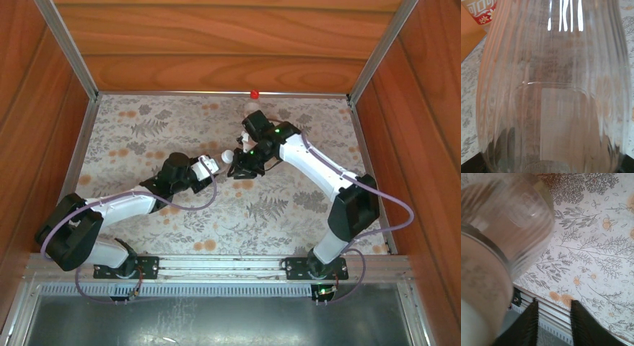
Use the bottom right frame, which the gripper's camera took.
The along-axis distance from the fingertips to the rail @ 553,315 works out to 20.6 centimeters.
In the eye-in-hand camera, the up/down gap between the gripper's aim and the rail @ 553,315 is 23.8 centimeters down.
